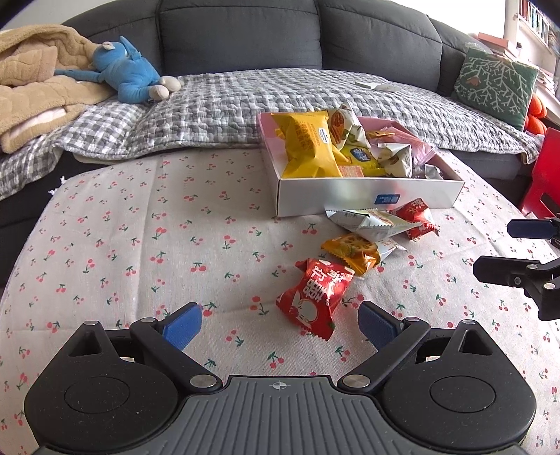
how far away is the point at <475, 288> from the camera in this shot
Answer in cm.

20.5 cm.

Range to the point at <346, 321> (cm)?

18.8 cm from the camera.

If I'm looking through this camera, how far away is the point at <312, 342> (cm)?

Roughly 17.8 cm.

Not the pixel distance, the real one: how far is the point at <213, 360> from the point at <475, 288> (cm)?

It comes to 24.7 cm.

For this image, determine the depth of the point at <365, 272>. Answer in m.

Somewhere near 0.201 m.

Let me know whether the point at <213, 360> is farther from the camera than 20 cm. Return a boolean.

false

